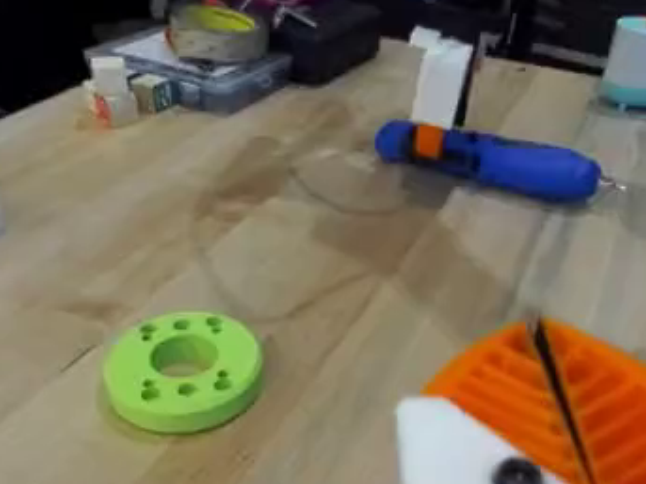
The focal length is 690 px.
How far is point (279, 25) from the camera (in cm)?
78.8
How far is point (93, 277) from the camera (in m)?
0.48
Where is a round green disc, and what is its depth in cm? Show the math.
Position in the image: (183, 360)
Edges: (104, 372), (260, 372)
Size in the image = 260 − 104 = 156 px
Physical size ≈ 8.5 cm
Distance from the camera = focal length × physical size / size in the image = 690 × 8.5 / 156 = 37.6 cm
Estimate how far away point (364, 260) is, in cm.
51.8
